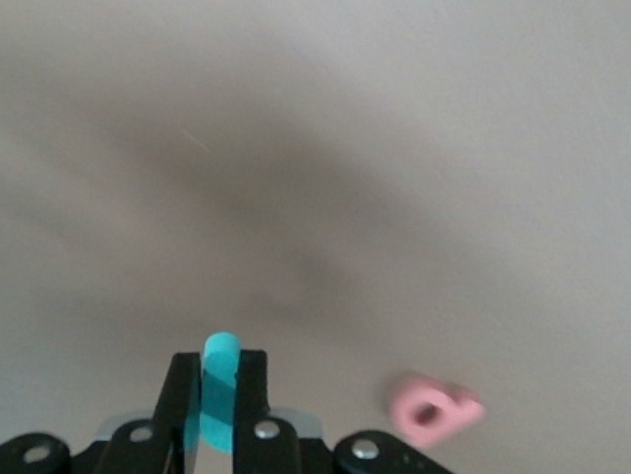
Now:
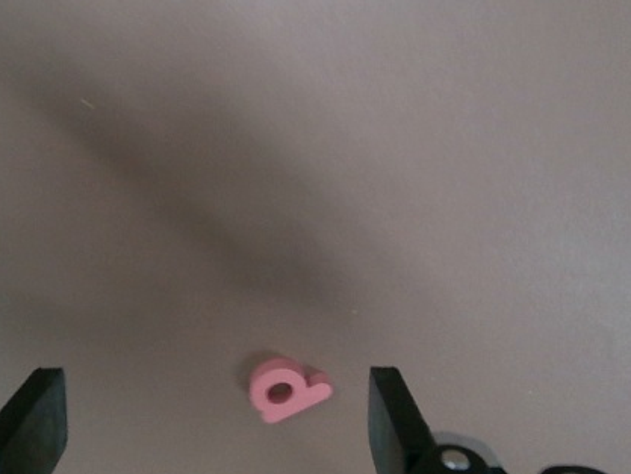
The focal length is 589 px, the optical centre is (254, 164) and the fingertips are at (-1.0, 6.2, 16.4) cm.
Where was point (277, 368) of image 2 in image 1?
[419, 389]
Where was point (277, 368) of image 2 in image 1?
[419, 389]
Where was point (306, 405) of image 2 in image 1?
[461, 426]
